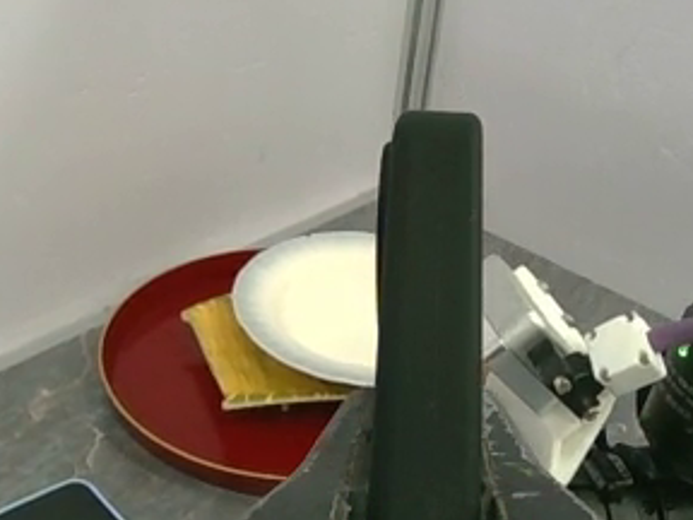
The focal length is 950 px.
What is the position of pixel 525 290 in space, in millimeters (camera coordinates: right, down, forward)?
(58, 10, 299)

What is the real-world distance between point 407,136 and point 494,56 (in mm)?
900

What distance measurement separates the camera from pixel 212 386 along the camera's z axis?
2.423ft

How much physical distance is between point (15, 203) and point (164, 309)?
0.490ft

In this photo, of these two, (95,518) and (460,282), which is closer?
(460,282)

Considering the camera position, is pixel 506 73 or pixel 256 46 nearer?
pixel 256 46

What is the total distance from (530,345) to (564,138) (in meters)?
0.705

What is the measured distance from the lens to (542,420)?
0.975 ft

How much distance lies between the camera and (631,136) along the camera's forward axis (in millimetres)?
907

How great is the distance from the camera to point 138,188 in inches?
32.45

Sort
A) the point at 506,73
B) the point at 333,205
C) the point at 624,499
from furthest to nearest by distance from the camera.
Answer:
the point at 333,205 → the point at 506,73 → the point at 624,499

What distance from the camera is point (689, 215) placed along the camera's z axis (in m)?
0.892

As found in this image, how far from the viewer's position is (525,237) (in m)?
1.029

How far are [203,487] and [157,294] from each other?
0.704 feet

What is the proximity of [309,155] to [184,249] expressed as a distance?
6.79 inches

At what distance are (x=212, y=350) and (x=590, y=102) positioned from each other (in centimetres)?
45.4

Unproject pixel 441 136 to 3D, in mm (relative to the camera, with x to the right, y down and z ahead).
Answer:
(12, -15, 117)

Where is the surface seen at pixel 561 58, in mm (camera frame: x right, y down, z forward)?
(216, -200, 933)

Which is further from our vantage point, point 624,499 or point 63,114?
point 63,114

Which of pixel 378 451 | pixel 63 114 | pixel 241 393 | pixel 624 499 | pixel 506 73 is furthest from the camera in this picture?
pixel 506 73

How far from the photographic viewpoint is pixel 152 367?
0.753m

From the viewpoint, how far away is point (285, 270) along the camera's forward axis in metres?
0.794

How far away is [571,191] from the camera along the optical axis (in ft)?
3.182
